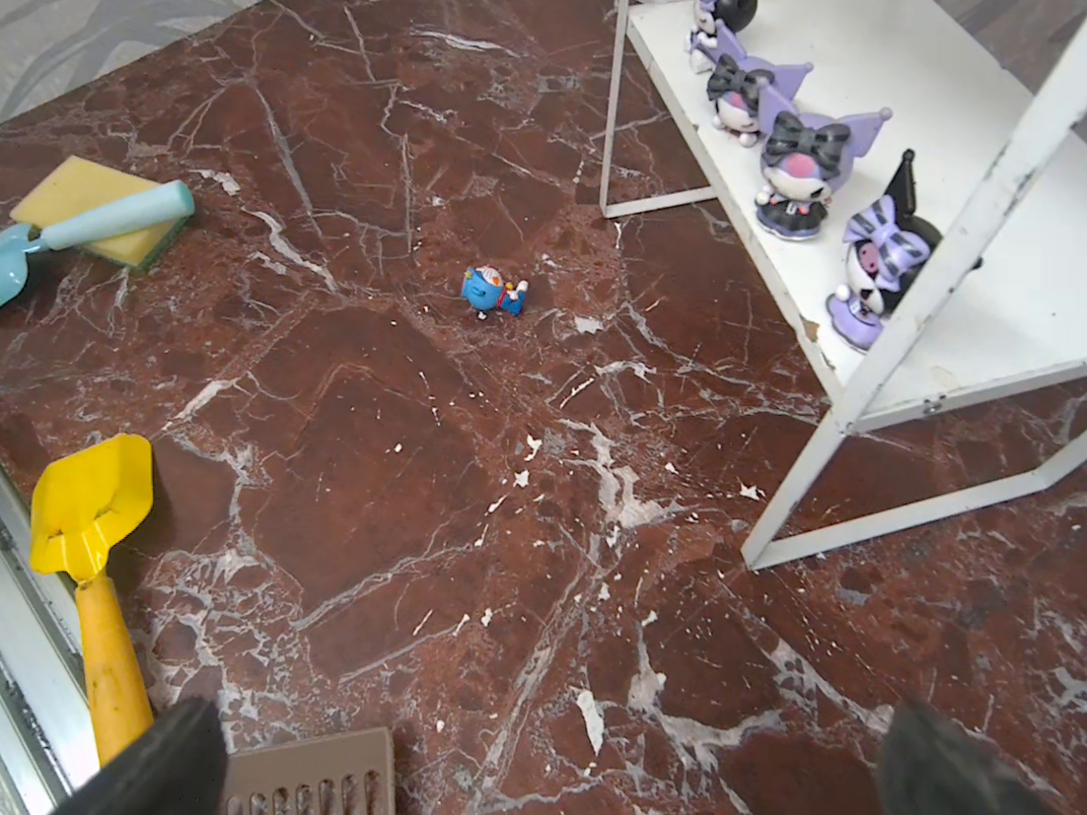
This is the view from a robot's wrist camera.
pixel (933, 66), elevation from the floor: 16.4 cm
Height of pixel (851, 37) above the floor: 16.4 cm
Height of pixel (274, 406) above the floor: 0.0 cm
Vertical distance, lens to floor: 38.6 cm
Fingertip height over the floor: 28.0 cm
